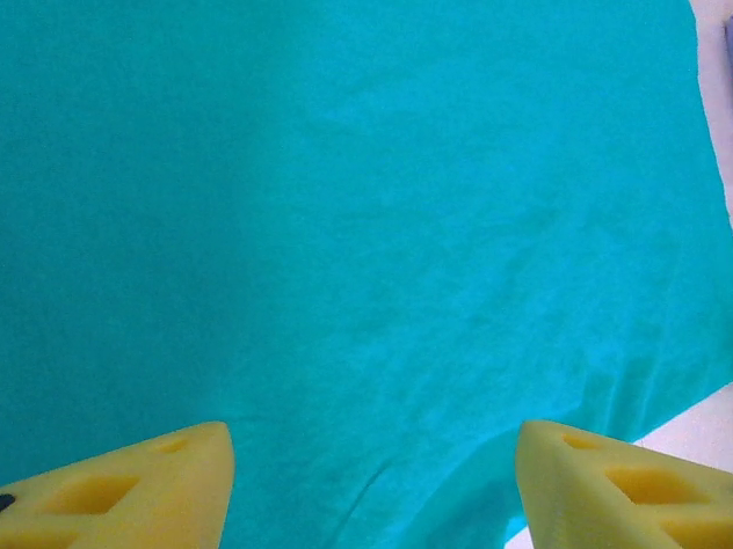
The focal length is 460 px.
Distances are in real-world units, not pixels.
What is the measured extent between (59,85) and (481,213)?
0.583ft

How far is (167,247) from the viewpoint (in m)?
0.148

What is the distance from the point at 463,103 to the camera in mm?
228

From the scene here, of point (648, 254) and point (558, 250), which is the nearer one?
point (558, 250)

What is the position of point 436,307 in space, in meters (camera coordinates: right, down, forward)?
(0.031, 0.015, 0.205)

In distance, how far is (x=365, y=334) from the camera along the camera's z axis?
0.602 ft

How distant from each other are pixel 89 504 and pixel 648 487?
8.8 cm

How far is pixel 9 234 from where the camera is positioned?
12.7 cm

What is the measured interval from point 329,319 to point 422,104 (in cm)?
11.1

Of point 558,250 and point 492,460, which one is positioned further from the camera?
point 558,250

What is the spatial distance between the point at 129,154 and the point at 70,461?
3.69 inches

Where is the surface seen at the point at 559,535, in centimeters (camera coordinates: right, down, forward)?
(3.2, 4.3, 7.5)

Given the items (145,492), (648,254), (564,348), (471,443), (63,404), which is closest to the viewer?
(145,492)

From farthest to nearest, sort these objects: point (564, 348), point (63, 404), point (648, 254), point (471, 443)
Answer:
1. point (648, 254)
2. point (564, 348)
3. point (471, 443)
4. point (63, 404)

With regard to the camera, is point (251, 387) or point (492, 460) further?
point (492, 460)

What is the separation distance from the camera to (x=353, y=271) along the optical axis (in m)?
0.184

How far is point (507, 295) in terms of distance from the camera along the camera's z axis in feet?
0.760

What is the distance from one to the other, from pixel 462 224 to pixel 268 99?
10.4cm

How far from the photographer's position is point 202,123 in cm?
15.8

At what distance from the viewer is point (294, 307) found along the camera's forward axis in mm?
169

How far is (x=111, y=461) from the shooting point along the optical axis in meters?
0.075

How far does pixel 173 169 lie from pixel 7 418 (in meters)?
0.086

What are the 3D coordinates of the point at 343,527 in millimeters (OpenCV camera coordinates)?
(-8, 94, 168)
